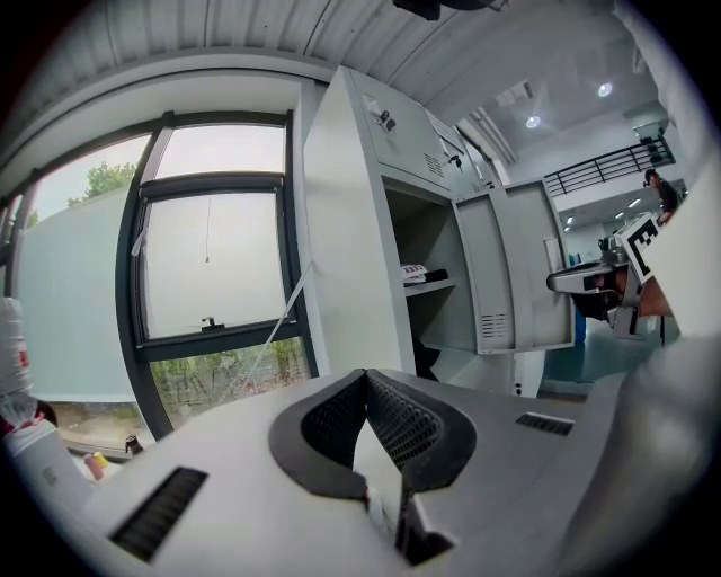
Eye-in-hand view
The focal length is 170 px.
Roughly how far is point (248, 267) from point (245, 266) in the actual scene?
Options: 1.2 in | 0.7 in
0.7 in
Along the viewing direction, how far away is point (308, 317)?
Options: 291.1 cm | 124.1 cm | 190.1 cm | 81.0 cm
81.0 cm
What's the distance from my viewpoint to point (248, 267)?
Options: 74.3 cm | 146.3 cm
74.3 cm
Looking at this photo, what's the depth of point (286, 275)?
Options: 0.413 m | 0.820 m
0.820 m
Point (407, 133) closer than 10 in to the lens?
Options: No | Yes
No
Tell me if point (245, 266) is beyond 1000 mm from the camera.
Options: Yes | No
No
